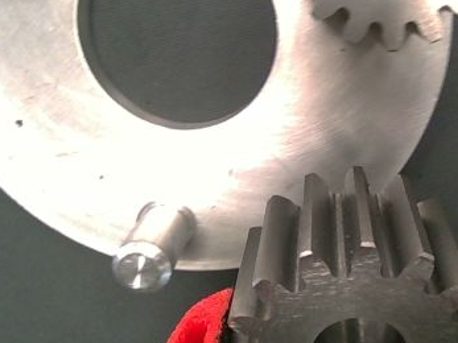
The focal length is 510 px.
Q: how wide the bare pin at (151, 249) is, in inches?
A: 0.5 inches
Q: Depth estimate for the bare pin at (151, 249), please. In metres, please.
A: 0.122 metres
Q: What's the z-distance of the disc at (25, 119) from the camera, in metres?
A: 0.134 metres
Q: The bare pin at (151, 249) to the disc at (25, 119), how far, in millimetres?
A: 51 millimetres
